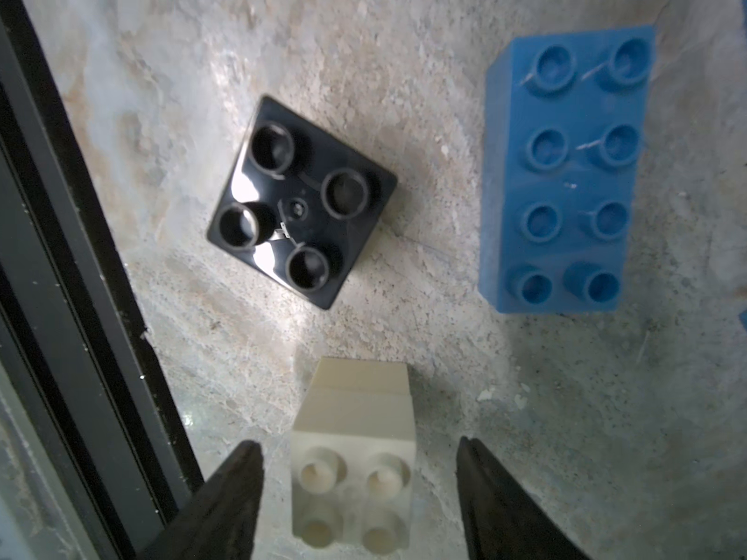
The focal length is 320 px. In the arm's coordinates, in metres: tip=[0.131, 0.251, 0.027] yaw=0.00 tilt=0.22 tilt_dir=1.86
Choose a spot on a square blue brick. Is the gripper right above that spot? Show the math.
Square blue brick: at (565, 84)
Where the gripper would land: (355, 456)
Error right in the picture ≈ 0.047 m
Error up in the picture ≈ 0.094 m
Picture right, in the arm's axes = (cos(yaw), sin(yaw)) = (cos(0.00), sin(0.00)) = (1.000, 0.000)
Picture up, in the arm's axes = (-sin(yaw), cos(yaw)) = (0.000, 1.000)
Move = error right × picture right + error up × picture up = 0.047 × (1.000, 0.000) + 0.094 × (0.000, 1.000) = (0.047, 0.094) m
Goal = tip + move = (0.131, 0.251) + (0.047, 0.094) = (0.178, 0.345) m
Distance to move = √(0.047² + 0.094²) = 0.105 m
Lined up (within 0.02 m)? 0.105 ≥ 0.02, so no
